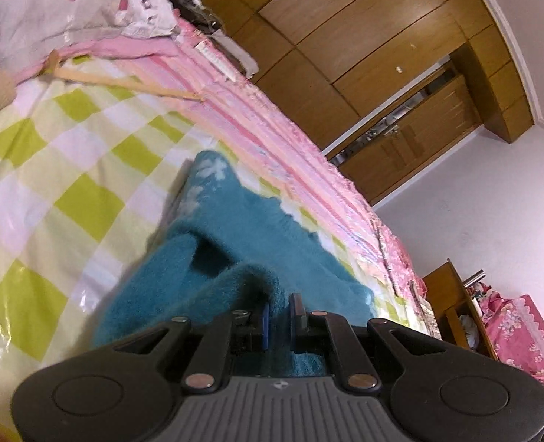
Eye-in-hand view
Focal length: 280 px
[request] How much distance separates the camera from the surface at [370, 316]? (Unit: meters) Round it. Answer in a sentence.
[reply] Measured from the camera, the surface at [370, 316] is 0.44 m away.
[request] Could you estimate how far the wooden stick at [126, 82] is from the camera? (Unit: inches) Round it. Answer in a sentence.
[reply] From the viewpoint of this photo, the wooden stick at [126, 82] is 15 in away.
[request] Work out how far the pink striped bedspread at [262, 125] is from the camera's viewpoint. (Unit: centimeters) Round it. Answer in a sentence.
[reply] The pink striped bedspread at [262, 125] has a depth from the camera of 82 cm.
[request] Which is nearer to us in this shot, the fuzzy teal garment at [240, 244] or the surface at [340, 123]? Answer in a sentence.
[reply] Of the fuzzy teal garment at [240, 244] and the surface at [340, 123], the shallower in depth is the fuzzy teal garment at [240, 244].
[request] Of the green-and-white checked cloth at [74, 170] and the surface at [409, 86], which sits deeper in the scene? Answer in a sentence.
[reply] For the green-and-white checked cloth at [74, 170] versus the surface at [409, 86], the deeper object is the surface at [409, 86].
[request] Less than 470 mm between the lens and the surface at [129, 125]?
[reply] yes
